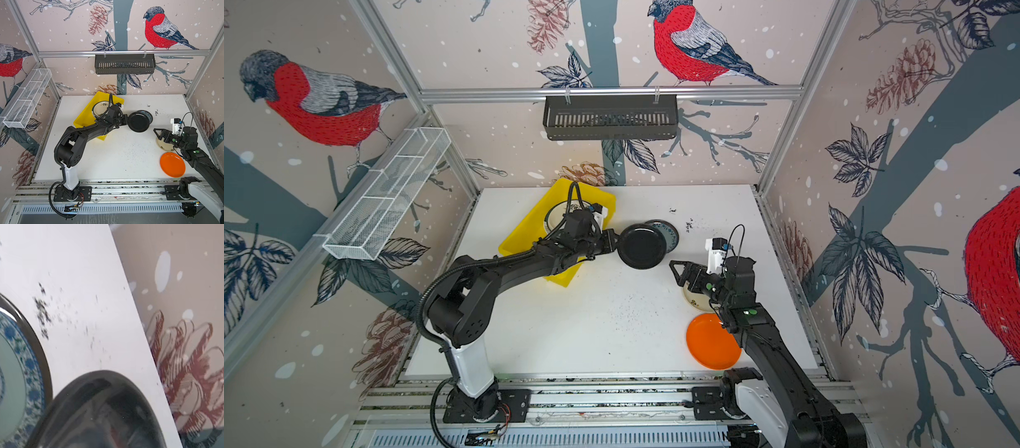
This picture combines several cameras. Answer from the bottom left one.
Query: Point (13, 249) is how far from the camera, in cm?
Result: 36.0
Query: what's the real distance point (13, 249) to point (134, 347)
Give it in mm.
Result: 269
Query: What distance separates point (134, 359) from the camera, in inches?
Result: 21.4
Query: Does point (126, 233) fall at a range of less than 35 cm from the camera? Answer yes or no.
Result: No
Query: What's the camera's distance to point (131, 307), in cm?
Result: 60.4
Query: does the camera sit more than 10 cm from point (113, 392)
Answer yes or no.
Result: Yes
